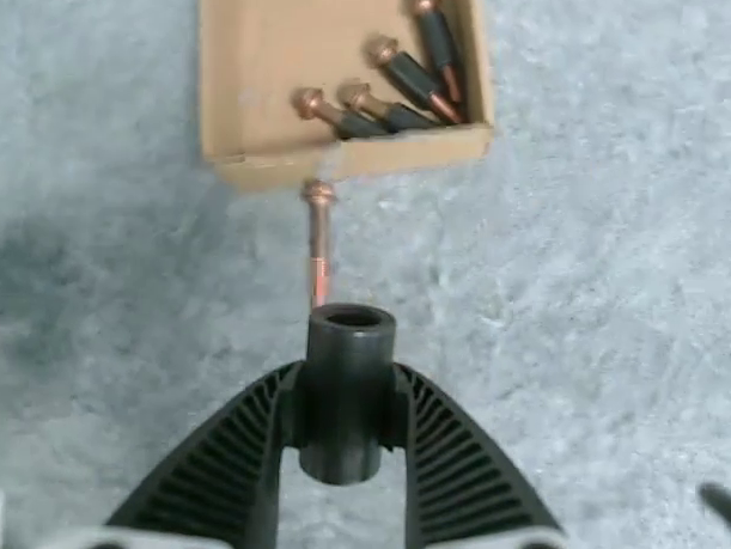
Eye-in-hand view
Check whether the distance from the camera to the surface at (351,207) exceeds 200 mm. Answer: yes
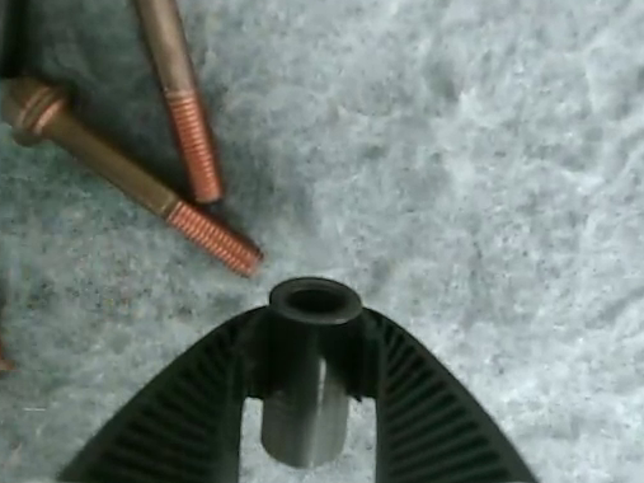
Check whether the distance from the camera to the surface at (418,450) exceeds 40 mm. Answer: yes
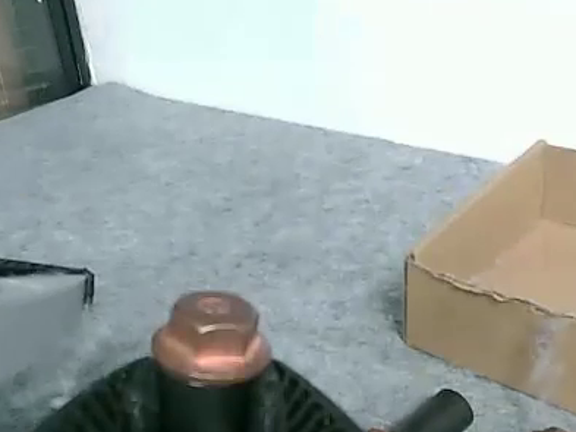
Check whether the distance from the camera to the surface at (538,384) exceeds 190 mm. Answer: yes
